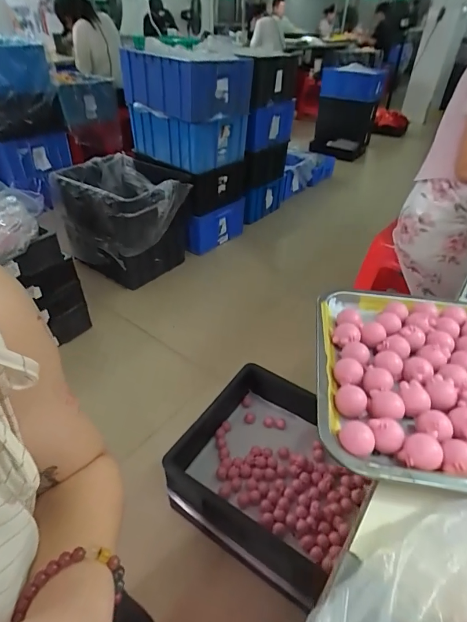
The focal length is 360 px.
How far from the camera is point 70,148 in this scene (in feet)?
6.968

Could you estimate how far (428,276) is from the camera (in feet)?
3.843

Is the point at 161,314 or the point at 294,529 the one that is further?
the point at 161,314

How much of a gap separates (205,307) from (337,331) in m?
1.711

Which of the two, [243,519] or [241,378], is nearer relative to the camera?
[243,519]

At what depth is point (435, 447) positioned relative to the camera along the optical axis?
1.000ft

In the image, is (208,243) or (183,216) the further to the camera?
(208,243)

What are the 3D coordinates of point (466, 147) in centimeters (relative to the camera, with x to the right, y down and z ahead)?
(60.1, -42.1, 94.3)

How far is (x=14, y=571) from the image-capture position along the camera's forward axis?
0.217 m

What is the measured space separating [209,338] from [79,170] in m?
1.066

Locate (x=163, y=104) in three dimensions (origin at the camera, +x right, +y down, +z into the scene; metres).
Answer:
(-0.291, -0.861, 1.521)

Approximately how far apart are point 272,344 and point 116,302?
3.128ft

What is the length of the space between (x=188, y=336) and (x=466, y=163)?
154.1 cm

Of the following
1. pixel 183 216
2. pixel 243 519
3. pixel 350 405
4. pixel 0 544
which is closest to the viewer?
pixel 0 544

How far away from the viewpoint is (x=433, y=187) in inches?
41.82

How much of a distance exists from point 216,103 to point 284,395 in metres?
1.243

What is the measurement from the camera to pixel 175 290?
2.133m

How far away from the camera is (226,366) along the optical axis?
2.068 meters

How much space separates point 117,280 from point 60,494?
4.999ft

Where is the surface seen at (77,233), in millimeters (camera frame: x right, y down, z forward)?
(-728, -363, 1701)

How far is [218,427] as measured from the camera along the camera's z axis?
3.435 feet

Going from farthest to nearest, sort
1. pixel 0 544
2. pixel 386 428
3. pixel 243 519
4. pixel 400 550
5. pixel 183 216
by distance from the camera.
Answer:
pixel 183 216
pixel 243 519
pixel 386 428
pixel 400 550
pixel 0 544

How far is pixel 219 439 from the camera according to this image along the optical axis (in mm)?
1026
